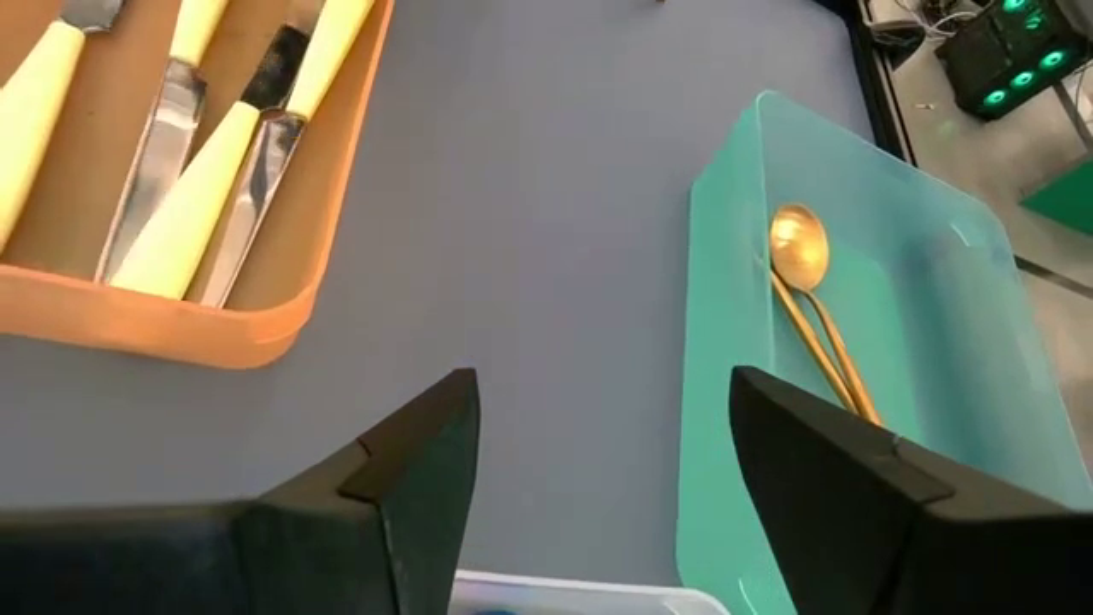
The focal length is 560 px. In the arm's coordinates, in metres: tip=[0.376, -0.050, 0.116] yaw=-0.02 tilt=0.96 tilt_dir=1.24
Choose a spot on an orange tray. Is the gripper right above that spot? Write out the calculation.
Orange tray: pixel (58, 308)
Going straight down, the gripper lands at: (447, 510)
Offset right in the picture ≈ -0.121 m
Offset up in the picture ≈ 0.035 m
Picture right, in the arm's axes = (cos(yaw), sin(yaw)) = (cos(-0.02), sin(-0.02)) = (1.000, -0.020)
Picture up, in the arm's axes = (-sin(yaw), cos(yaw)) = (0.020, 1.000)
Move = offset right × picture right + offset up × picture up = -0.121 × (1.000, -0.020) + 0.035 × (0.020, 1.000) = (-0.120, 0.037) m
Goal = tip + move = (0.376, -0.050) + (-0.120, 0.037) = (0.256, -0.013) m
Length of the move = √((-0.120)² + 0.037²) = 0.126 m
Lined up (within 0.02 m)? 0.126 ≥ 0.02, so no
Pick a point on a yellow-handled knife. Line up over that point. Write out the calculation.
Yellow-handled knife: pixel (36, 87)
Going straight down, the gripper lands at: (447, 510)
Offset right in the picture ≈ -0.169 m
Offset up in the picture ≈ 0.131 m
Picture right, in the arm's axes = (cos(yaw), sin(yaw)) = (cos(-0.02), sin(-0.02)) = (1.000, -0.020)
Picture up, in the arm's axes = (-sin(yaw), cos(yaw)) = (0.020, 1.000)
Move = offset right × picture right + offset up × picture up = -0.169 × (1.000, -0.020) + 0.131 × (0.020, 1.000) = (-0.166, 0.134) m
Goal = tip + move = (0.376, -0.050) + (-0.166, 0.134) = (0.210, 0.084) m
Length of the move = √((-0.166)² + 0.134²) = 0.213 m
Lined up before moving (within 0.02 m)? 0.213 ≥ 0.02, so no
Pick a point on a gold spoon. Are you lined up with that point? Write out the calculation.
Gold spoon: pixel (798, 236)
Going straight down, the gripper lands at: (447, 510)
Offset right in the picture ≈ 0.192 m
Offset up in the picture ≈ 0.167 m
Picture right, in the arm's axes = (cos(yaw), sin(yaw)) = (cos(-0.02), sin(-0.02)) = (1.000, -0.020)
Picture up, in the arm's axes = (-sin(yaw), cos(yaw)) = (0.020, 1.000)
Move = offset right × picture right + offset up × picture up = 0.192 × (1.000, -0.020) + 0.167 × (0.020, 1.000) = (0.195, 0.163) m
Goal = tip + move = (0.376, -0.050) + (0.195, 0.163) = (0.571, 0.113) m
Length of the move = √(0.195² + 0.163²) = 0.254 m
Lined up (within 0.02 m)? 0.254 ≥ 0.02, so no
